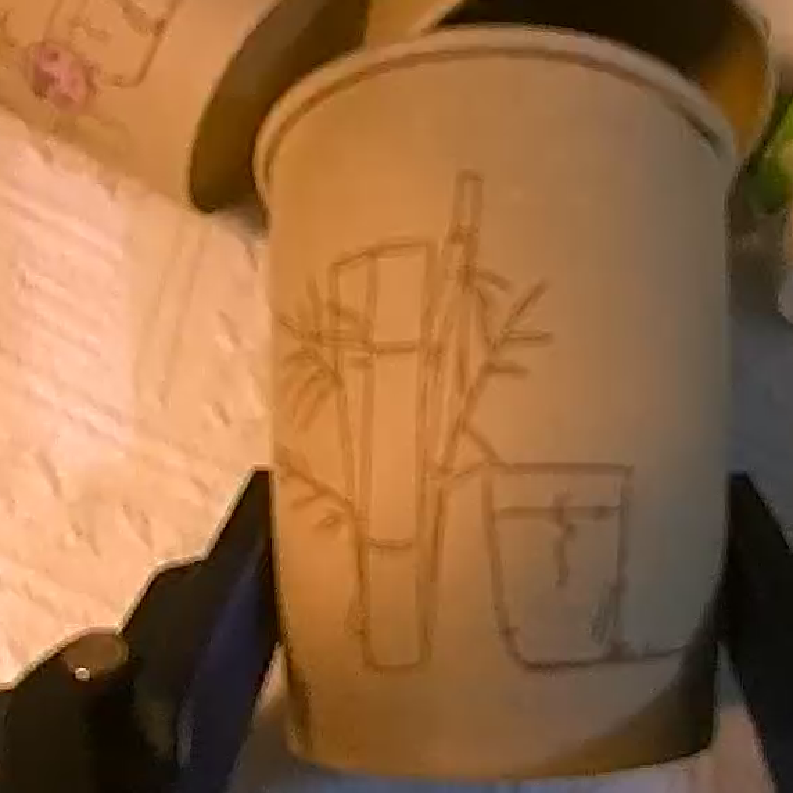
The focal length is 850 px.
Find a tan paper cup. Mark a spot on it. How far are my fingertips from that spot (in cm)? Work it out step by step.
Where the fingertips would meet: at (489, 501), depth ~ 13.1 cm
Tan paper cup: at (497, 214), depth ~ 9.1 cm
Forward = object depth - fingertip depth = 9.1 - 13.1 = -4.0 cm
Right of the fingertips ~ 0.1 cm
Down from the fingertips ~ -4.2 cm
Distance = sqrt(forward**2 + right**2 + down**2) = sqrt((-4.0)**2 + 0.1**2 + (-4.2)**2) = 5.8 cm
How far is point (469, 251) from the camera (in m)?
0.090
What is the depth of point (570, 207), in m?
0.092
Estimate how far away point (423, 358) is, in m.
0.089
